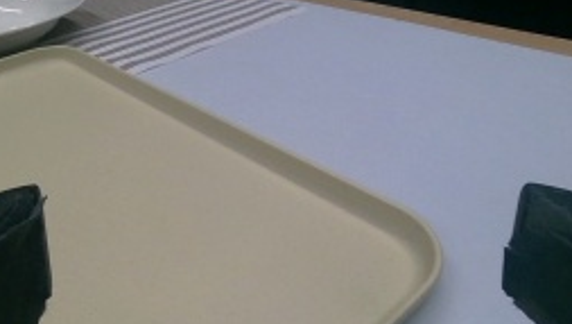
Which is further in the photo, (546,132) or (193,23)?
(193,23)

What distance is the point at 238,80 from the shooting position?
382 mm

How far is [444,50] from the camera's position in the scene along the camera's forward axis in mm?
431

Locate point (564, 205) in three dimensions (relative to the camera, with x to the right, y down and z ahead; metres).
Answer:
(0.045, 0.007, 0.085)

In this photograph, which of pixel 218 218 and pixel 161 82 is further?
pixel 161 82

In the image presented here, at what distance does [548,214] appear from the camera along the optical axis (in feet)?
0.285

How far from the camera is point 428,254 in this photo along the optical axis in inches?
8.27

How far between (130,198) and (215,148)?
64mm

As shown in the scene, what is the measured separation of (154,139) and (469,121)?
0.202m

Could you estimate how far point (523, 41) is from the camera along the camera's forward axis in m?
0.456

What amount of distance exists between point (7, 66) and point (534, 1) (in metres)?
1.246

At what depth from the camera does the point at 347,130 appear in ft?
1.045

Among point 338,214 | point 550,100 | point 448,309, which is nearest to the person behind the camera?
point 448,309

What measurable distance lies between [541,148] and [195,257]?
0.701 feet

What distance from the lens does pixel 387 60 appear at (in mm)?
416

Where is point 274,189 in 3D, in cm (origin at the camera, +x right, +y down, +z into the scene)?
(-0.7, 1.4, 26.2)

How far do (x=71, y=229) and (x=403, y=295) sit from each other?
0.512 feet

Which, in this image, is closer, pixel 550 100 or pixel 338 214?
pixel 338 214

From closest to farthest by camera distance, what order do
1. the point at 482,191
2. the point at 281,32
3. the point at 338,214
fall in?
the point at 338,214 < the point at 482,191 < the point at 281,32

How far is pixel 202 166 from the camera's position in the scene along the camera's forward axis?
27.9 centimetres

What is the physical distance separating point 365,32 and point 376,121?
172mm

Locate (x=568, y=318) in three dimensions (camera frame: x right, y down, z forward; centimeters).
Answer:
(4.6, 2.6, 8.5)

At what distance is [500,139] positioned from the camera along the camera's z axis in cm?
31.2
